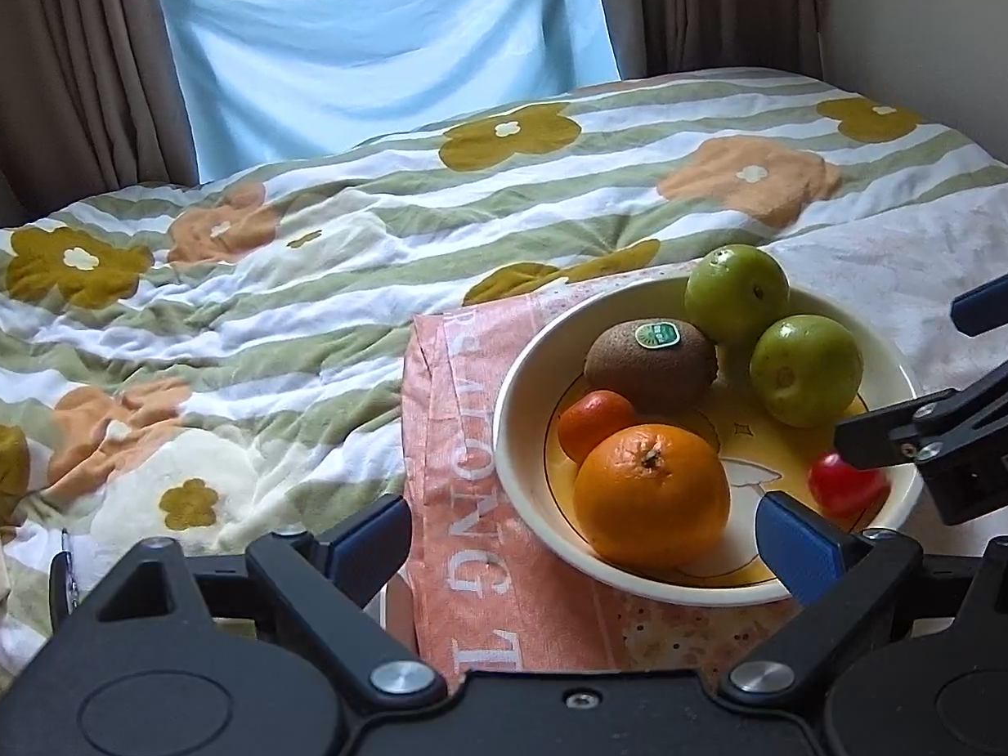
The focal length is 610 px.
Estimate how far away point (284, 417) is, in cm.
62.5
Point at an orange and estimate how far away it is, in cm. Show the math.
Position in the image: (651, 494)
Endpoints: (572, 496), (729, 496)
Apparent size = 729 - 572 = 157 px
True size ≈ 5.8 cm
Depth = focal length × true size / apparent size = 610 × 5.8 / 157 = 22.5 cm
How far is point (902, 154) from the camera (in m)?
0.866
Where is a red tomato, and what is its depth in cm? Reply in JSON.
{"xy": [842, 490], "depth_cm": 23.0}
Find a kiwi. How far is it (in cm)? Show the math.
Position in the image: (660, 365)
Endpoints: (584, 368), (716, 363)
Apparent size = √((716 - 584)² + (368 - 363)²) = 132 px
True size ≈ 6.4 cm
Depth = focal length × true size / apparent size = 610 × 6.4 / 132 = 29.6 cm
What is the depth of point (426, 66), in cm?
136.4
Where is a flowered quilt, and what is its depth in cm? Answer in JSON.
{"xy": [184, 365], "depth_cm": 72.7}
